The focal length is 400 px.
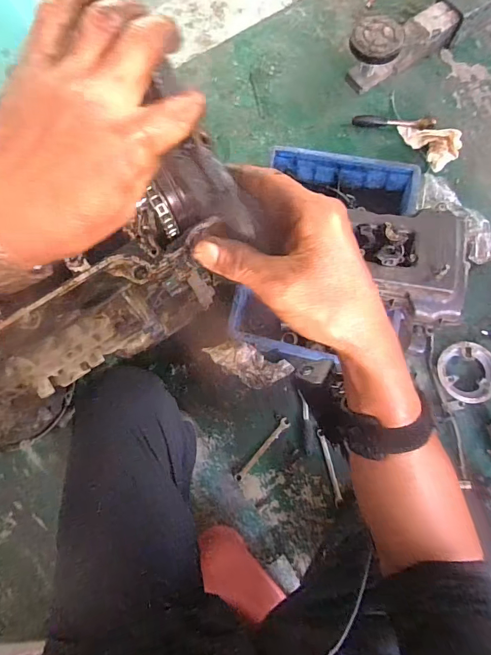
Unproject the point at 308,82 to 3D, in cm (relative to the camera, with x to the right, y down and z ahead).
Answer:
(15.4, -60.3, 97.2)

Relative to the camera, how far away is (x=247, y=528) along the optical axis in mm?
797

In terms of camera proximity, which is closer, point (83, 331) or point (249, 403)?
point (83, 331)

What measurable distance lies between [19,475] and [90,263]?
65.3 centimetres

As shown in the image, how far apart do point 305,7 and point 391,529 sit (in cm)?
124.1

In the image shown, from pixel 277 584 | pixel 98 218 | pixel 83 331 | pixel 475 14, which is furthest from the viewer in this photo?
pixel 475 14

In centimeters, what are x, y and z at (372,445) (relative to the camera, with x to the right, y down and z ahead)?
(8.9, 8.3, 28.8)

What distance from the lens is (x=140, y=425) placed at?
844mm

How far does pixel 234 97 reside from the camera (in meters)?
1.028

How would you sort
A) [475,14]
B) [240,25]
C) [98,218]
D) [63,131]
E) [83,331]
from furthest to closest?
1. [240,25]
2. [475,14]
3. [83,331]
4. [98,218]
5. [63,131]

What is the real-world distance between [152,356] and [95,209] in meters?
0.668

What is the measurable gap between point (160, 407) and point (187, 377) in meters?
0.082

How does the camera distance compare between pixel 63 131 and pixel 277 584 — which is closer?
pixel 63 131

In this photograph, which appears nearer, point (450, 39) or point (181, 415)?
point (181, 415)

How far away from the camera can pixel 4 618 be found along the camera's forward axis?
765 millimetres

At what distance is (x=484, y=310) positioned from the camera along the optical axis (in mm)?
921

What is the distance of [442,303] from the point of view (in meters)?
0.716

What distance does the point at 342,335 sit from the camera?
23.9 centimetres

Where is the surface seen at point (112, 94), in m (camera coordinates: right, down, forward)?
(-0.063, -0.111, 0.187)

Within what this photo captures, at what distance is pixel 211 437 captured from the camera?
0.827 meters

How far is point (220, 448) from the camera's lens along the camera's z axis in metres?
0.821

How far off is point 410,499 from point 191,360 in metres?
0.583

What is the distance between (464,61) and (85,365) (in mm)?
1118
